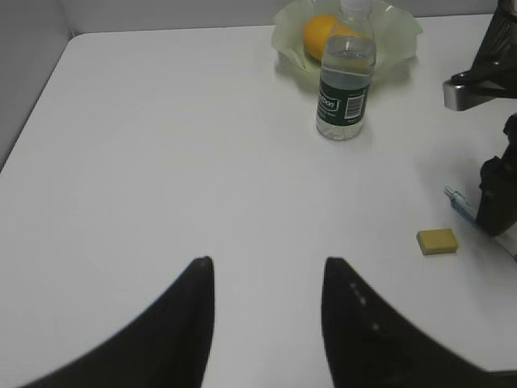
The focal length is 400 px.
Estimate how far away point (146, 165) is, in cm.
47.6
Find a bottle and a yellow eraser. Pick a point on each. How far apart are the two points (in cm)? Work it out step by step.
Bottle: pixel (349, 56), depth ≈ 41.9 cm
Yellow eraser: pixel (437, 242), depth ≈ 38.4 cm
Offset across the image ≈ 20.4 cm
Depth offset = 41.9 − 38.4 = 3.5 cm
Total distance = √(offset across the image² + depth offset²) = √(20.4² + 3.5²) = 20.7 cm
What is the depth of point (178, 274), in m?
0.381
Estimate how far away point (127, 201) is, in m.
0.440
